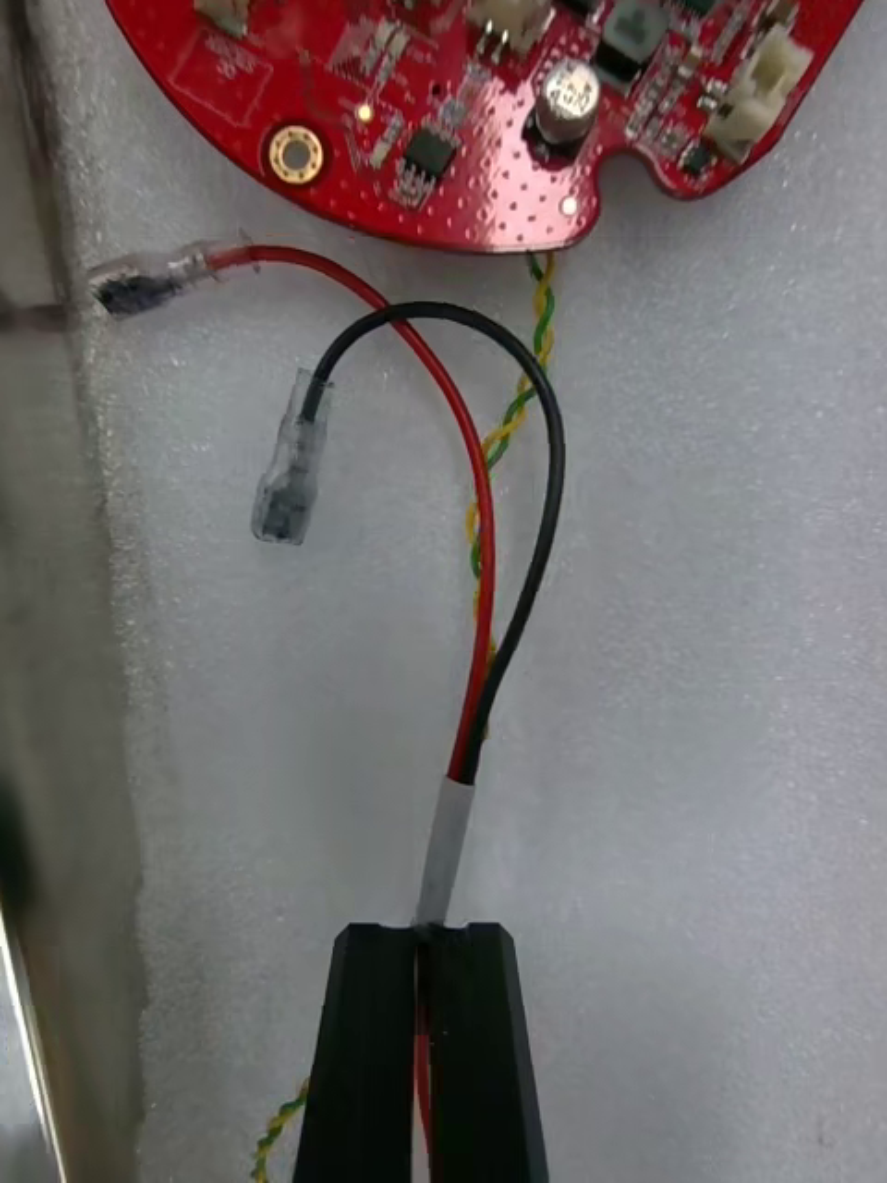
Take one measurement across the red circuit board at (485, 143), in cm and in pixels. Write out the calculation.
Real span ≈ 2.2 cm
Endpoints: (485, 39), (485, 250)
Span in the image = 250 - 39 = 211 px
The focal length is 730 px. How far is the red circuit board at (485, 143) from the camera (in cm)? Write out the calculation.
Distance from the camera = focal length × real span / span in the image = 730 × 2.2 / 211 = 7.6 cm
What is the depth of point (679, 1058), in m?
0.116
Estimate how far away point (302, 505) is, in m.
0.102
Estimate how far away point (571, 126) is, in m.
0.077
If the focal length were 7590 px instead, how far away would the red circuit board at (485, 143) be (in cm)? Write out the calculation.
Distance from the camera = focal length × real span / span in the image = 7590 × 2.2 / 211 = 79.1 cm
